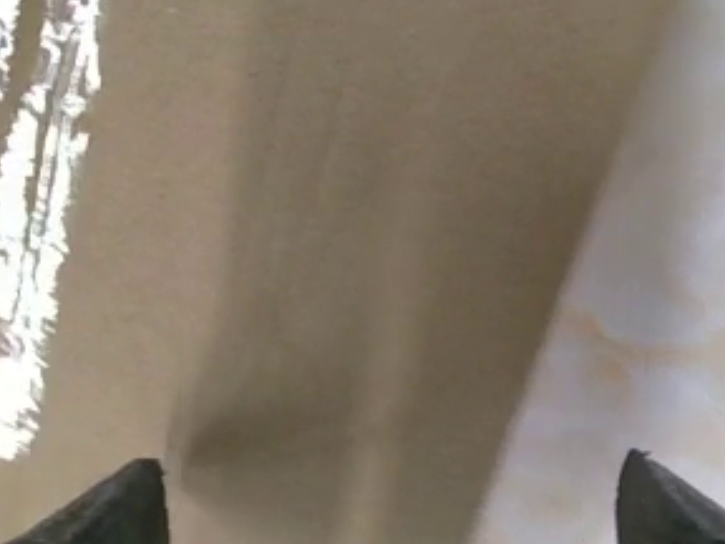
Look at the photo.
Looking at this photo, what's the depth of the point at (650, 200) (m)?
0.177 m
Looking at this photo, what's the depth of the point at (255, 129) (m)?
0.177 m
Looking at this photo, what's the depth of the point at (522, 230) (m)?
0.178 m
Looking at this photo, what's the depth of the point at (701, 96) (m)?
0.171 m
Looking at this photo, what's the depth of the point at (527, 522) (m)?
0.199 m
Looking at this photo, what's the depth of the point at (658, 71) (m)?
0.172 m
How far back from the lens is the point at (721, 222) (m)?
0.175 m
